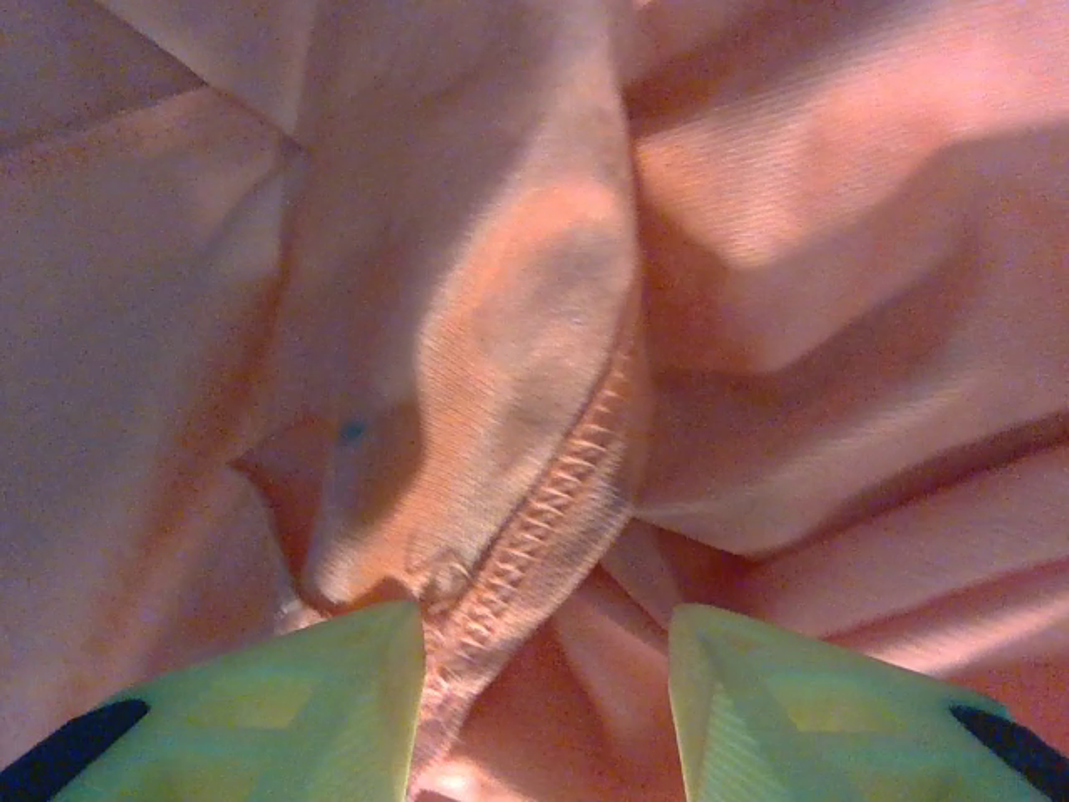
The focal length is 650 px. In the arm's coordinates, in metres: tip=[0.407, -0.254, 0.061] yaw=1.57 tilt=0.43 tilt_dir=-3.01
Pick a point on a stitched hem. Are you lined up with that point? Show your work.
Stitched hem: pixel (535, 520)
Going straight down, the gripper lands at: (547, 612)
Offset right in the image ≈ -0.002 m
Offset up in the image ≈ 0.016 m
Image right, in the arm's axes = (cos(yaw), sin(yaw)) = (cos(1.57), sin(1.57)) = (0.001, 1.000)
Image up, in the arm's axes = (-sin(yaw), cos(yaw)) = (-1.000, 0.001)
Move = offset right × image right + offset up × image up = -0.002 × (0.001, 1.000) + 0.016 × (-1.000, 0.001) = (-0.016, -0.002) m
Target = tip + move = (0.407, -0.254) + (-0.016, -0.002) = (0.391, -0.256) m
Distance to move = √((-0.016)² + (-0.002)²) = 0.016 m
Lined up (within 0.02 m)? 0.016 < 0.02, so yes
